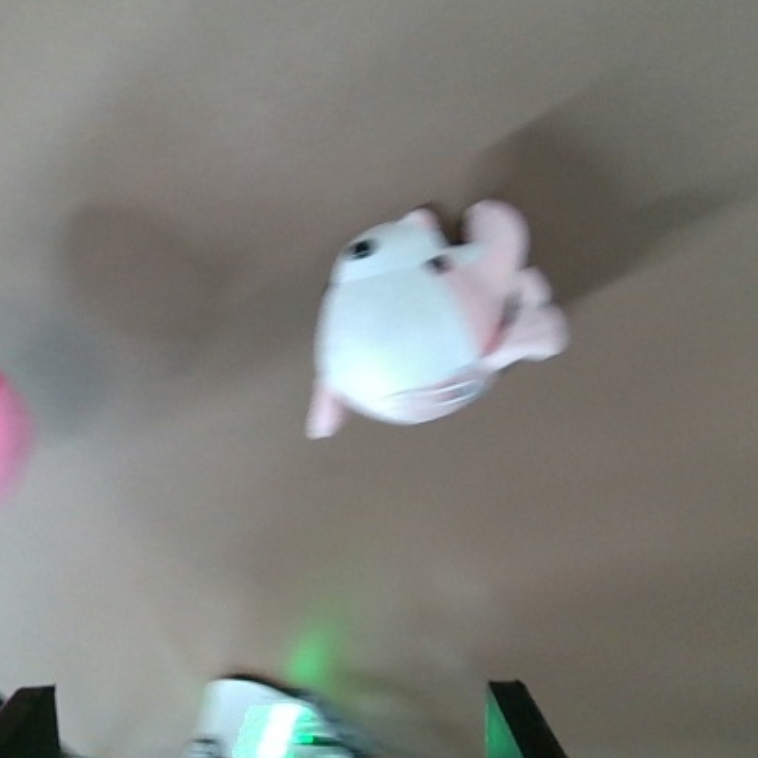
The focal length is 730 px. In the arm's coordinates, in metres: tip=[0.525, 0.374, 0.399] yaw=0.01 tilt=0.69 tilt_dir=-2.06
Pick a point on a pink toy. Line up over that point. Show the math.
Pink toy: pixel (427, 315)
Where the gripper would land: (533, 132)
Gap right in the image ~ -0.026 m
Gap up in the image ~ -0.052 m
Image right, in the arm's axes = (cos(yaw), sin(yaw)) = (cos(0.01), sin(0.01)) = (1.000, 0.010)
Image up, in the arm's axes = (-sin(yaw), cos(yaw)) = (-0.010, 1.000)
Move = gap right * image right + gap up * image up = -0.026 * (1.000, 0.010) + (-0.052) * (-0.010, 1.000) = (-0.025, -0.052) m
Target = tip + move = (0.525, 0.374) + (-0.025, -0.052) = (0.500, 0.322) m
Length of the move = sqrt((-0.025)**2 + (-0.052)**2) = 0.058 m
Lined up before the move (within 0.02 m)? 0.058 >= 0.02, so no
